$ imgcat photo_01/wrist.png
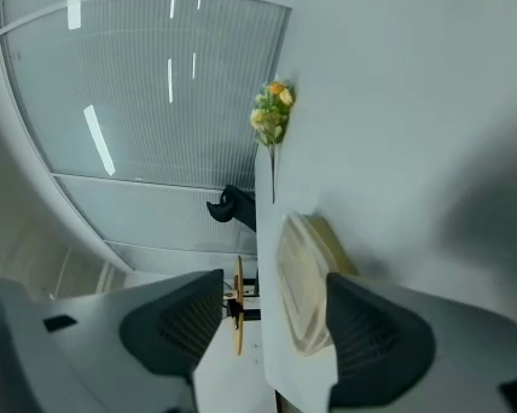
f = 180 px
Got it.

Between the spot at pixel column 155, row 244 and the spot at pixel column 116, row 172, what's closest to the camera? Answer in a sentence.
Between the spot at pixel column 155, row 244 and the spot at pixel column 116, row 172, the one closer to the camera is the spot at pixel column 116, row 172.
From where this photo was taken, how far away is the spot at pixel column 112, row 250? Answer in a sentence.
Relative to the camera, the spot at pixel column 112, row 250 sits at a depth of 194.8 cm.
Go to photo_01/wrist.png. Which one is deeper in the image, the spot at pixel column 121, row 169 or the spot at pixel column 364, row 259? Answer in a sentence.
In terms of distance to the camera, between the spot at pixel column 364, row 259 and the spot at pixel column 121, row 169 the larger belongs to the spot at pixel column 121, row 169.
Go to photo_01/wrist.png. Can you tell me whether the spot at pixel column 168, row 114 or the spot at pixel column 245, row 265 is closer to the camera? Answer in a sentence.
Between the spot at pixel column 168, row 114 and the spot at pixel column 245, row 265, the one that comes first in depth is the spot at pixel column 168, row 114.
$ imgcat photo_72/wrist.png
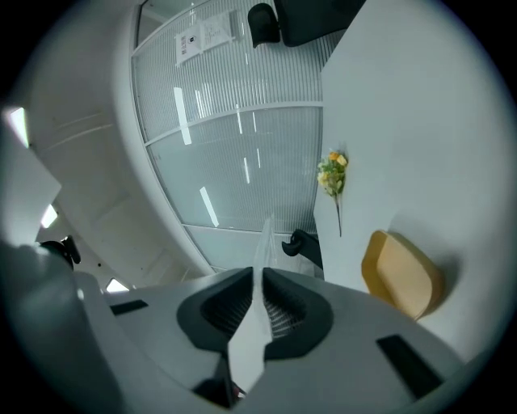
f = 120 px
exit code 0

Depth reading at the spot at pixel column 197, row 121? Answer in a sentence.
The range from the camera to the spot at pixel column 197, row 121 is 77.1 cm.
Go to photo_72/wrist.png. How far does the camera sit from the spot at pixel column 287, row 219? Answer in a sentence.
The distance from the camera to the spot at pixel column 287, row 219 comes out to 111.1 cm.
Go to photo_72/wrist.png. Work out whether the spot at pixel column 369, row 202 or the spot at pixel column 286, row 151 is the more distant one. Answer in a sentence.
Of the two, the spot at pixel column 369, row 202 and the spot at pixel column 286, row 151, the farther is the spot at pixel column 286, row 151.
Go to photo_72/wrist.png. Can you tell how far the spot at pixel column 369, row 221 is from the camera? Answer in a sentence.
The spot at pixel column 369, row 221 sits 25.1 cm from the camera.
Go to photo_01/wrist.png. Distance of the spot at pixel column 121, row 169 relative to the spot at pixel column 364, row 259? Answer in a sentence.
Measured in 3D, the distance from the spot at pixel column 364, row 259 to the spot at pixel column 121, row 169 is 137.9 cm.
